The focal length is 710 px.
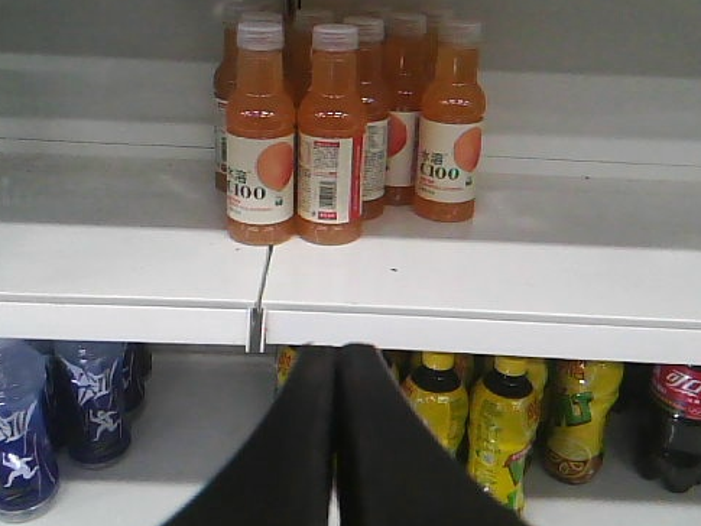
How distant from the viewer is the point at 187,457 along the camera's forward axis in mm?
837

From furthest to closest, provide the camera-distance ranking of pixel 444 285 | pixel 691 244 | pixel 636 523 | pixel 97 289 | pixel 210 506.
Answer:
pixel 636 523 → pixel 691 244 → pixel 444 285 → pixel 97 289 → pixel 210 506

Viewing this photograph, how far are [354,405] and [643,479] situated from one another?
846 mm

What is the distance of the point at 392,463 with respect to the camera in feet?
0.27

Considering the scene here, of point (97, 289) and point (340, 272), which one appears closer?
point (97, 289)

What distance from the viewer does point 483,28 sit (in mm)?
803

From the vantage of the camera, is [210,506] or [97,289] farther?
[97,289]

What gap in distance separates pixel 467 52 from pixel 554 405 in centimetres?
39.2

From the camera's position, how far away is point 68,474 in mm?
800

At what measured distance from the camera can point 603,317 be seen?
582mm

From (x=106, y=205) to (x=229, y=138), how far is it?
0.18 meters

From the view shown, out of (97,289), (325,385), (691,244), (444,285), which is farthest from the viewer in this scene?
(691,244)

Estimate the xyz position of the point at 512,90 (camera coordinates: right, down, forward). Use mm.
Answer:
(189, -203, 835)

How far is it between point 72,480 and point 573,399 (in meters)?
0.55

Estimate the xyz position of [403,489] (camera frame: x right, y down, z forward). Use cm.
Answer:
(0.5, 2.4, 7.7)

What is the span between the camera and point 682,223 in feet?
2.49

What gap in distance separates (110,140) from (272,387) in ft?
1.25

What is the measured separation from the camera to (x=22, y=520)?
0.74 metres

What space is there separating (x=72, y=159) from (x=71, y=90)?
8.2 centimetres

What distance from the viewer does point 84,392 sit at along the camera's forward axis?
0.77 metres

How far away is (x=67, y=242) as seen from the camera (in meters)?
0.65

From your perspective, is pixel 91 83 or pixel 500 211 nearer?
pixel 500 211

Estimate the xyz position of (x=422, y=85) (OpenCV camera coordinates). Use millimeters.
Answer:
(73, -180, 718)
